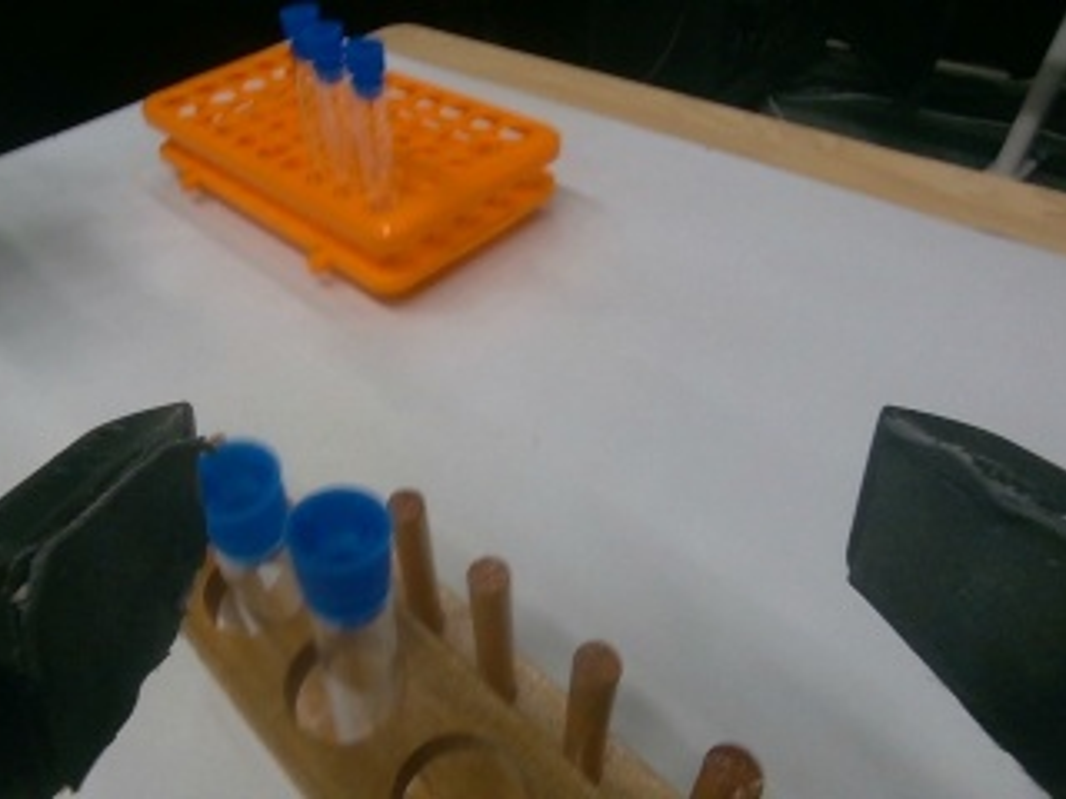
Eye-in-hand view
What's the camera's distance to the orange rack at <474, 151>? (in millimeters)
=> 364
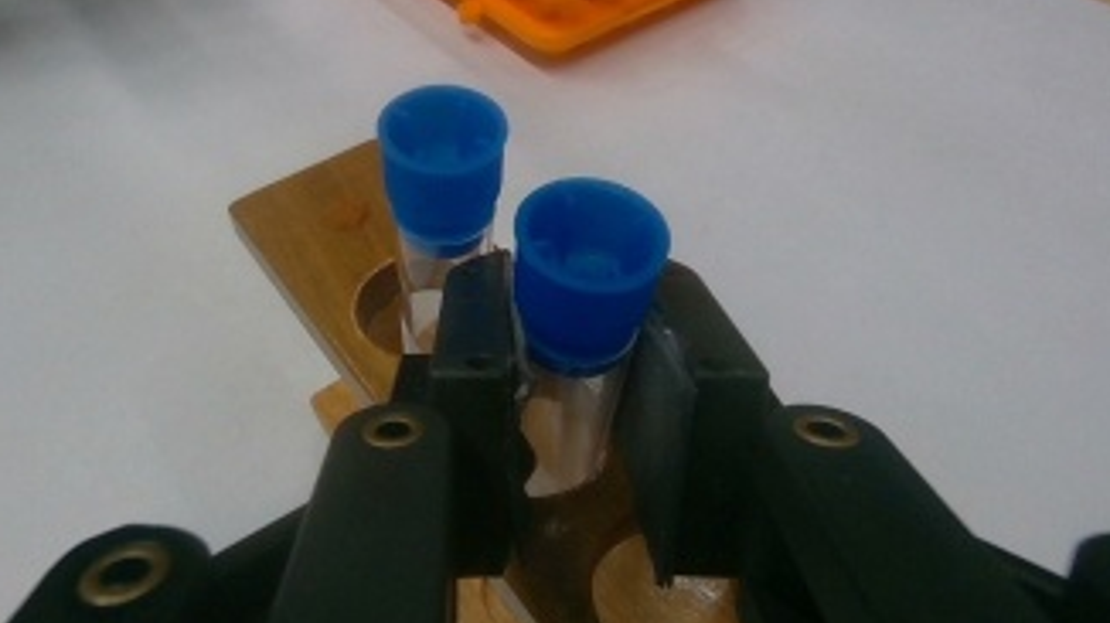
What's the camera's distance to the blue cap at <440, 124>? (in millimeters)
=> 76
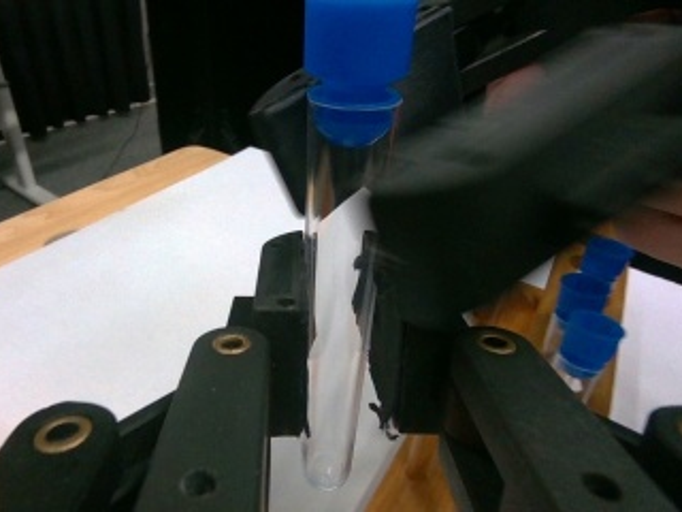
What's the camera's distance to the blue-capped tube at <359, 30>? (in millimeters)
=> 54
